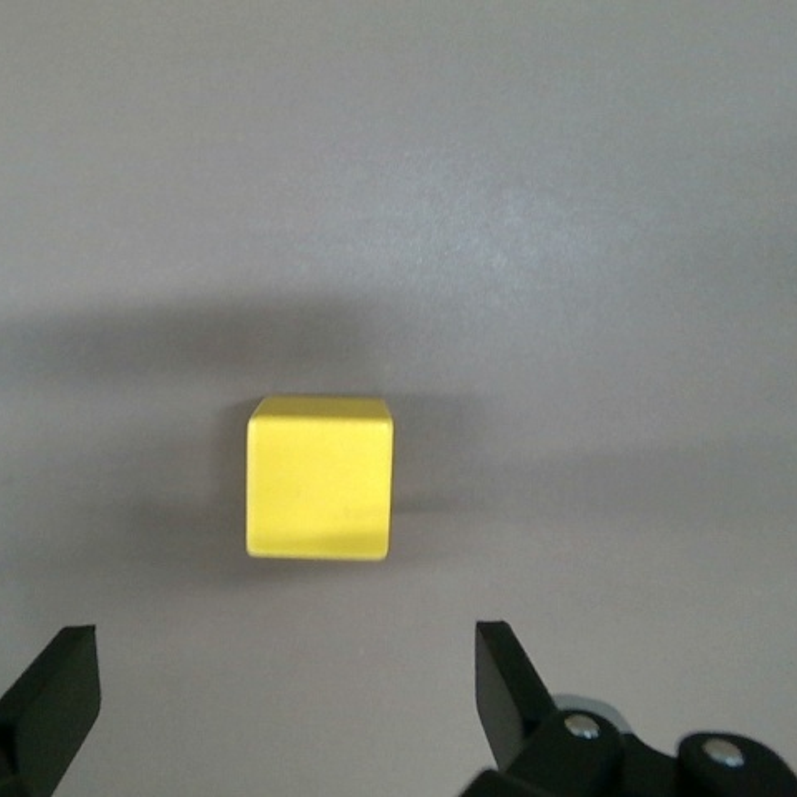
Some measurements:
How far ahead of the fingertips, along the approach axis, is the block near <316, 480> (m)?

0.062 meters

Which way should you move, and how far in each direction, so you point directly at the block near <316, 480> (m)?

Right 0.007 meters; up 0.025 meters

